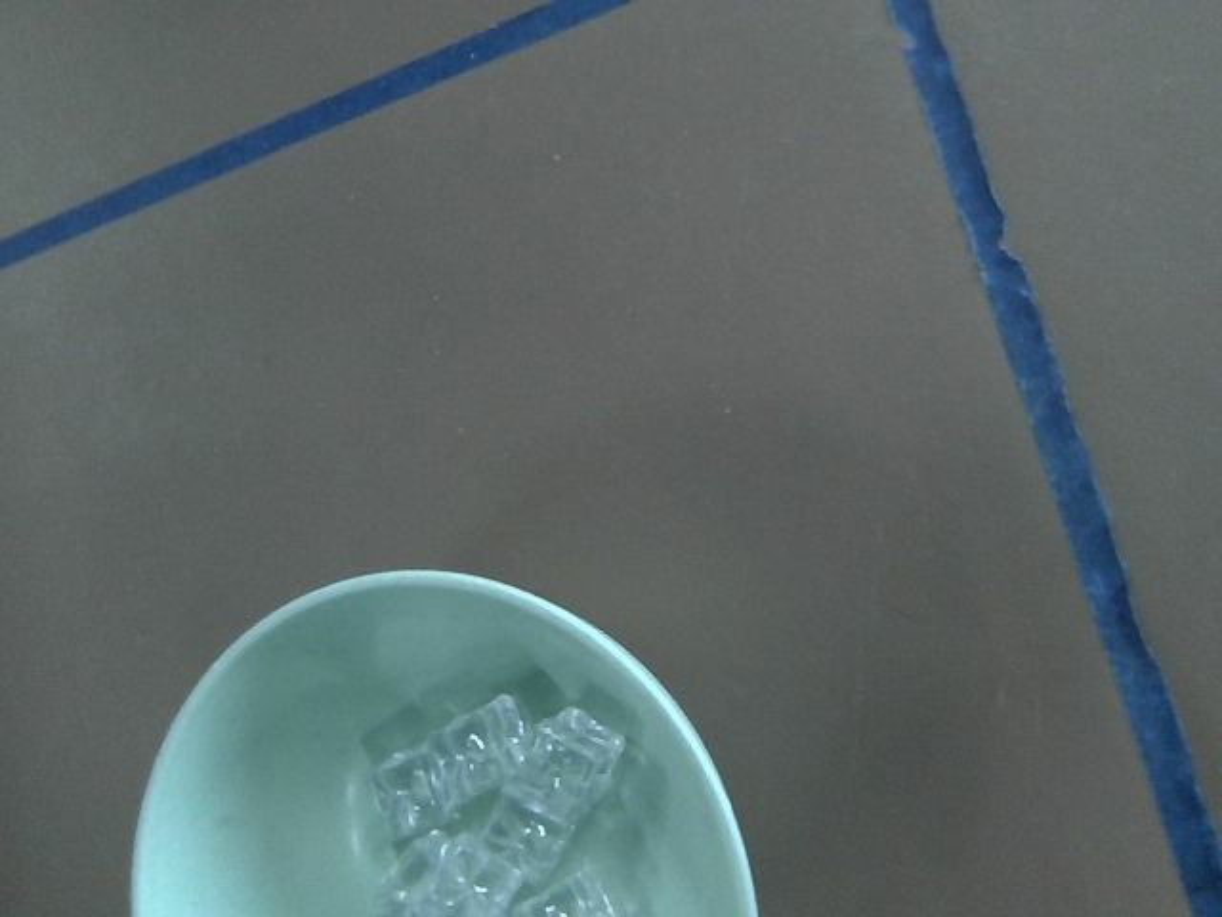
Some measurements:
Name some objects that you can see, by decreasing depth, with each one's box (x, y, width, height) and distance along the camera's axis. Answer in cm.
- blue tape strip: [0, 0, 630, 269]; 25.4 cm
- clear plastic cube: [386, 831, 137, 86]; 22.4 cm
- clear plastic cube: [483, 795, 90, 91]; 22.1 cm
- clear plastic cube: [502, 707, 122, 120]; 22.1 cm
- light green bowl: [132, 571, 624, 346]; 21.4 cm
- blue tape strip: [890, 0, 332, 917]; 19.5 cm

